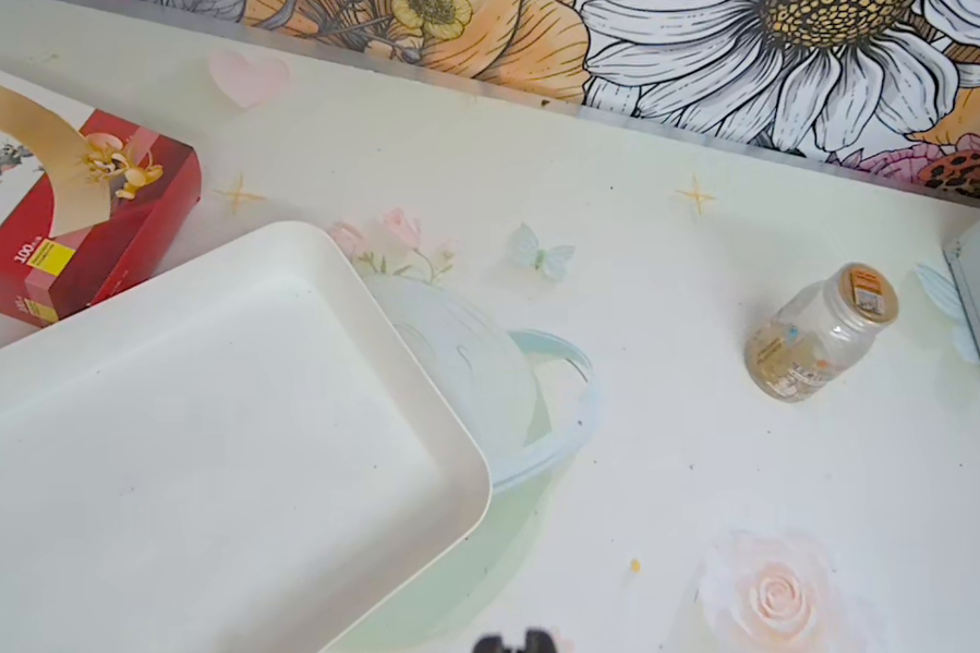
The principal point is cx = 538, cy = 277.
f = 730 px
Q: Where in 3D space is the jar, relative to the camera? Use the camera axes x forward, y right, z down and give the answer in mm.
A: (438, 180, 35)
